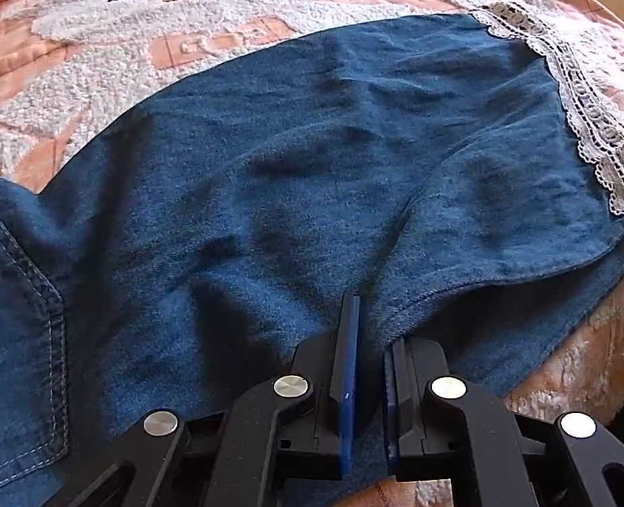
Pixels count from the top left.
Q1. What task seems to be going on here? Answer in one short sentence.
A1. The gripper seems to be handling a garment, perhaps to fold or straighten it.

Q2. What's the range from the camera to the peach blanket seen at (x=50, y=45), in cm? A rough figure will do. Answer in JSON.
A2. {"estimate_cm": 25}

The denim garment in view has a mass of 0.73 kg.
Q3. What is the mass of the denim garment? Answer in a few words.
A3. 0.73 kg

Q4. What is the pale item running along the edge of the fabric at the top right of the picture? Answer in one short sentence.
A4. It is a strip of white lace trim.

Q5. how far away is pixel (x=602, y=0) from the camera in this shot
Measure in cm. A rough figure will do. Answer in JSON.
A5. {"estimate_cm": 112}

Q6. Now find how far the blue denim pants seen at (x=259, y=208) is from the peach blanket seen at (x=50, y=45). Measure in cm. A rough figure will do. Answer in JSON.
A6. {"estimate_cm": 26}

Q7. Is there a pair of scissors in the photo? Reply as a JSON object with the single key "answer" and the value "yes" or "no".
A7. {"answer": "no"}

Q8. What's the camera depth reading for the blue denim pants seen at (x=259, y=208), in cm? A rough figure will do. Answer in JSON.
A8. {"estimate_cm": 15}

